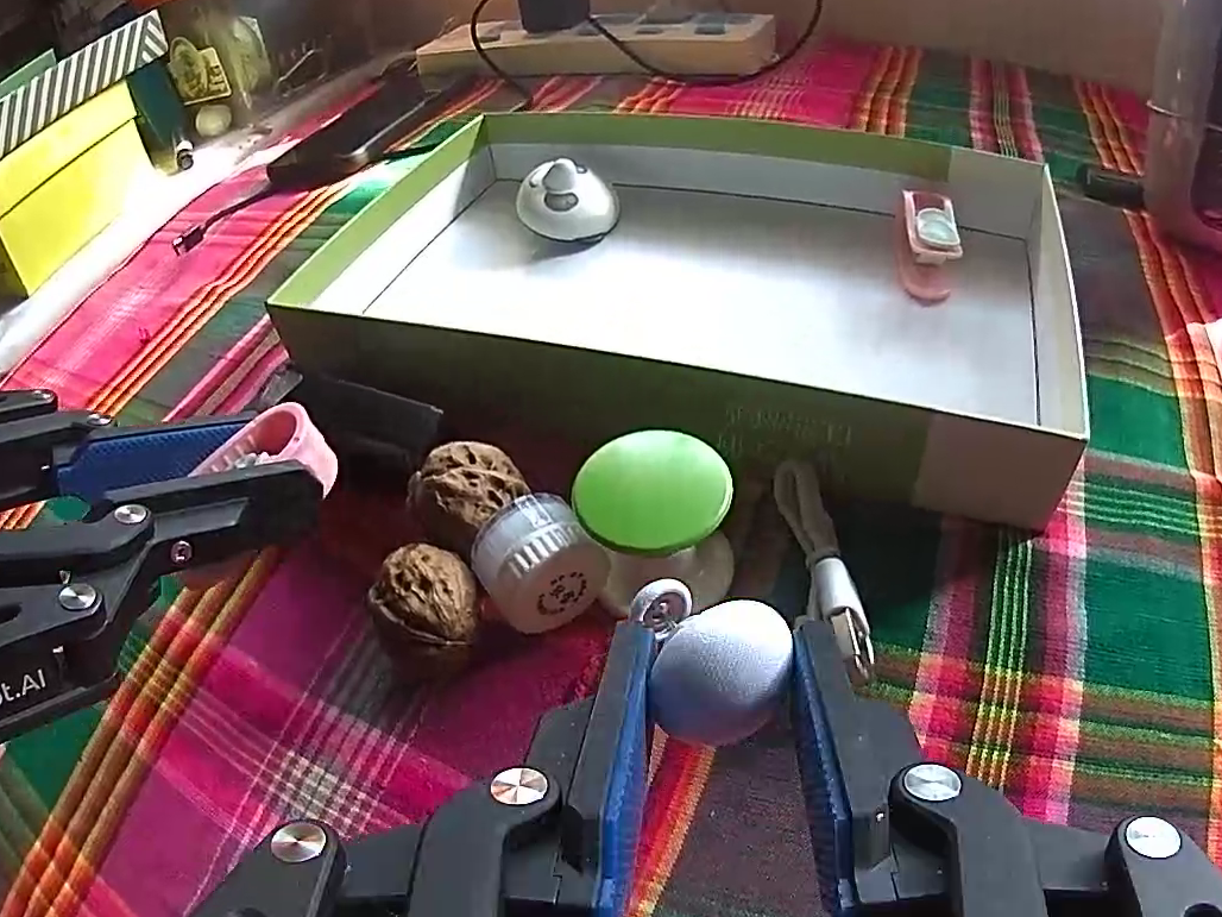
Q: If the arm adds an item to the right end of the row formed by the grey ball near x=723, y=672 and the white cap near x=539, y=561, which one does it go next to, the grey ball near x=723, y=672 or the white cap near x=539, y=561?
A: the grey ball
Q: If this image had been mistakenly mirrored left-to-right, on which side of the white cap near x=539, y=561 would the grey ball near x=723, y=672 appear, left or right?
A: left
